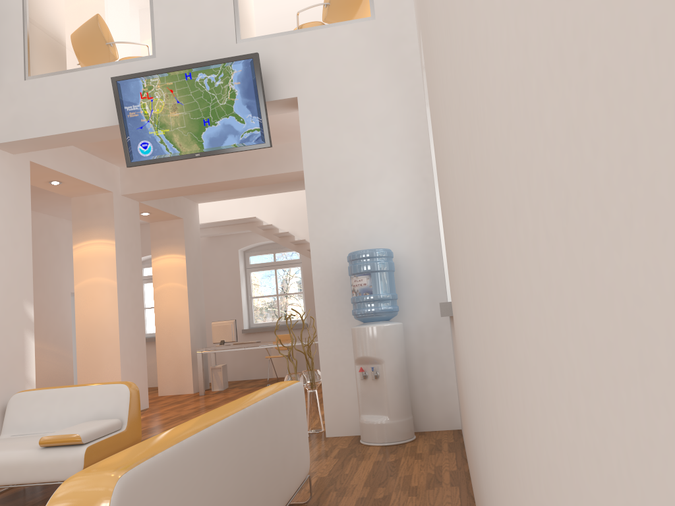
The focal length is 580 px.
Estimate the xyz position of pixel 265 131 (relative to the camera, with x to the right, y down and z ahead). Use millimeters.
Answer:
(-633, -1077, 5175)

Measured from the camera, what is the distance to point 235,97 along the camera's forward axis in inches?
204

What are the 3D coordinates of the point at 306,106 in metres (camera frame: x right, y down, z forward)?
(-0.28, -1.32, 5.24)

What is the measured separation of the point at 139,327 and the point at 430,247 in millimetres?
5038

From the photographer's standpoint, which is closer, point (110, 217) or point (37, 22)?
point (37, 22)

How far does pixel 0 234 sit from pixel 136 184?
252 centimetres

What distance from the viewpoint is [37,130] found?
569 cm

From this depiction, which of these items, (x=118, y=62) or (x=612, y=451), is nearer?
(x=612, y=451)

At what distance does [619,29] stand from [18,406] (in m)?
4.73

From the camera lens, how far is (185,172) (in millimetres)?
8042

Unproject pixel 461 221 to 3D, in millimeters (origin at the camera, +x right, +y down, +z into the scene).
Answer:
(280, -72, 1325)

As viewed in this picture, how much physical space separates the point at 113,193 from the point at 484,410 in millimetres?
7639

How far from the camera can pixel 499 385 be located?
0.81 metres

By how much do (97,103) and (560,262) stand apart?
5987 millimetres

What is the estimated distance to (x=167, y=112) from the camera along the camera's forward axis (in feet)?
17.3

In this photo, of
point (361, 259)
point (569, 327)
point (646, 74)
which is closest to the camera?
point (646, 74)

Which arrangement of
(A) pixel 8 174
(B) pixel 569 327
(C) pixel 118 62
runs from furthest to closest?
(A) pixel 8 174 → (C) pixel 118 62 → (B) pixel 569 327

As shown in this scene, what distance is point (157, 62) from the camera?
555 cm

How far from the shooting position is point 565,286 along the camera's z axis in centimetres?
32

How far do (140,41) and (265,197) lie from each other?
6.42 metres

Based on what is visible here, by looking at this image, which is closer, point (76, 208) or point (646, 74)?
point (646, 74)

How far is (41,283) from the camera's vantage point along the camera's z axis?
33.9 ft

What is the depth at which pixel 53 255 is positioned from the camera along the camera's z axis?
10727 millimetres
